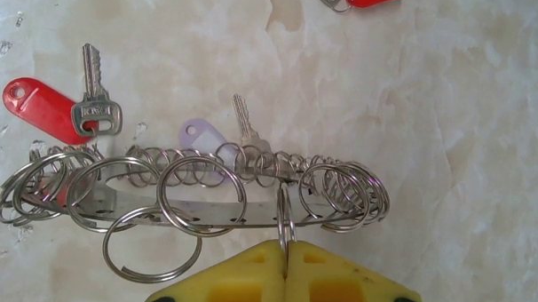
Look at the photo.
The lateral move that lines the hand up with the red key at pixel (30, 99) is 138 mm to the left.
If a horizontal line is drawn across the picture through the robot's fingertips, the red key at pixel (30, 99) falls above it.
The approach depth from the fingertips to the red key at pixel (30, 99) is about 107 mm.
